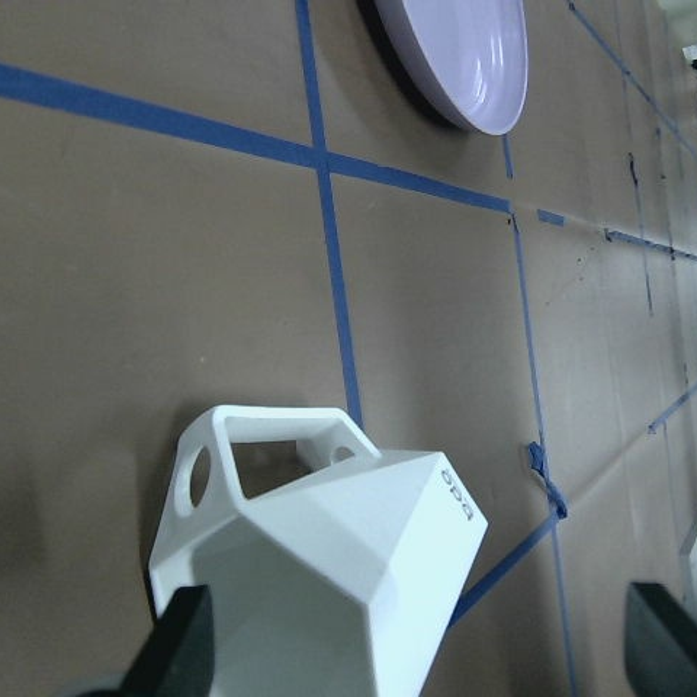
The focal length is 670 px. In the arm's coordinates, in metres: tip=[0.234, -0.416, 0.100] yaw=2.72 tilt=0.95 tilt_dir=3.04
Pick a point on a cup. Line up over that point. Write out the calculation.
Cup: pixel (323, 574)
Spot straight below the gripper: (329, 580)
Gap right in the picture ≈ 0.000 m
Gap up in the picture ≈ 0.001 m
Picture right, in the arm's axes = (cos(yaw), sin(yaw)) = (cos(2.72), sin(2.72)) = (-0.912, 0.409)
Picture up, in the arm's axes = (-sin(yaw), cos(yaw)) = (-0.409, -0.912)
Move = gap right × picture right + gap up × picture up = 0.000 × (-0.912, 0.409) + 0.001 × (-0.409, -0.912) = (0.000, -0.001) m
New position = tip + move = (0.234, -0.416) + (0.000, -0.001) = (0.234, -0.417) m
Length of the move = √(0.000² + (-0.001)²) = 0.001 m
Lined up before moving (within 0.02 m)? 0.001 < 0.02, so yes
